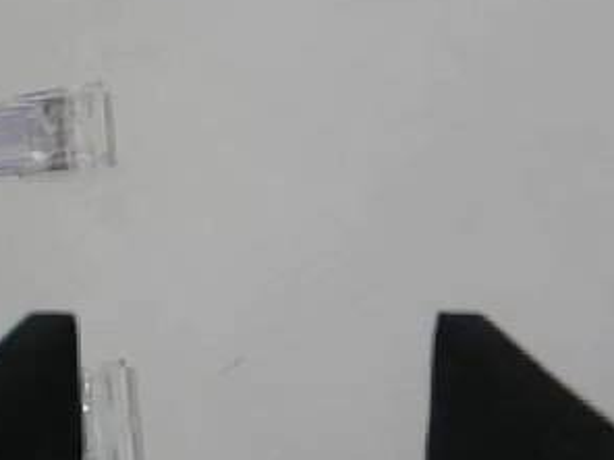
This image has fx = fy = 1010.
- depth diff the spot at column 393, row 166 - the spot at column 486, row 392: 11.7 inches
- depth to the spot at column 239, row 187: 15.3 inches
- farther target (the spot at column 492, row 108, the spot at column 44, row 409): the spot at column 492, row 108
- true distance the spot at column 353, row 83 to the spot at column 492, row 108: 2.3 inches
